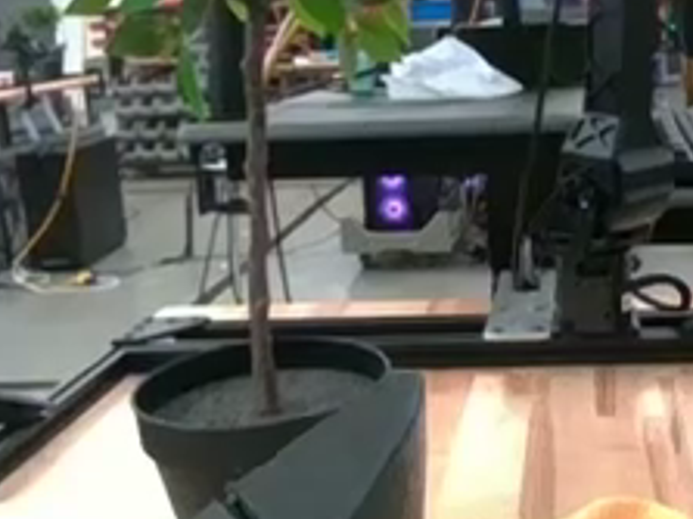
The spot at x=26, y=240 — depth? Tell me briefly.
The distance from the camera to the spot at x=26, y=240 is 424.5 cm.
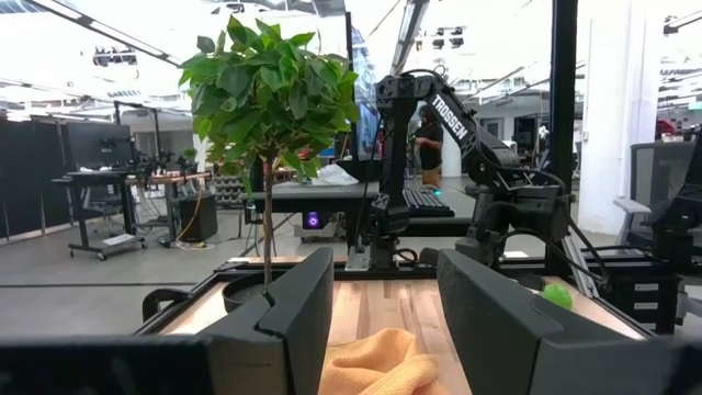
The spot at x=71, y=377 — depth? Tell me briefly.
The distance from the camera to the spot at x=71, y=377 is 3.6 cm.
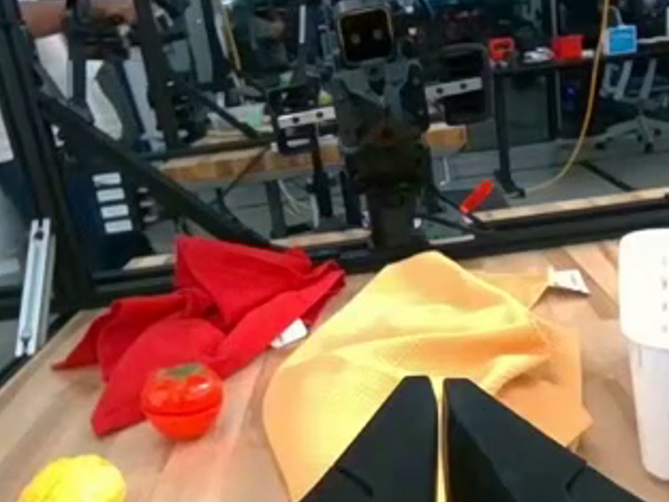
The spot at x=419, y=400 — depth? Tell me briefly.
The distance from the camera to the spot at x=419, y=400 is 9.5 cm.
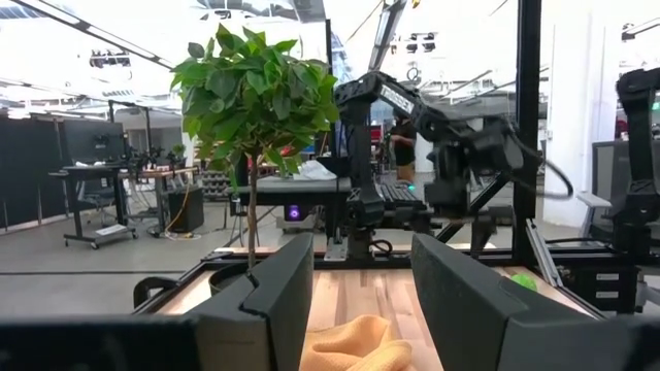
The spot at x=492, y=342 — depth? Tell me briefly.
The distance from the camera to the spot at x=492, y=342 is 6.1 cm.
